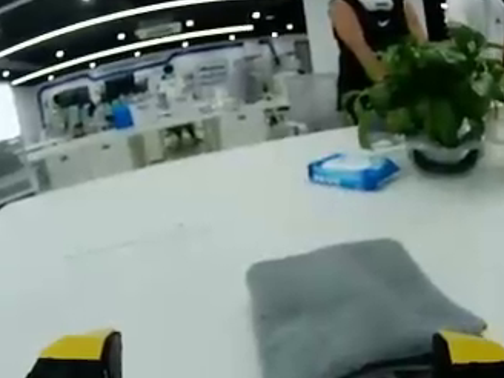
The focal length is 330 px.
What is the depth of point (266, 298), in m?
0.278
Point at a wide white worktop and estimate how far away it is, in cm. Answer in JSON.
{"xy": [152, 243], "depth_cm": 50.2}
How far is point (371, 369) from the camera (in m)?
0.174
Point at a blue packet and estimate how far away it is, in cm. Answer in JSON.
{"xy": [352, 169], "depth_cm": 62.2}
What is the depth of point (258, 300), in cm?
28.2
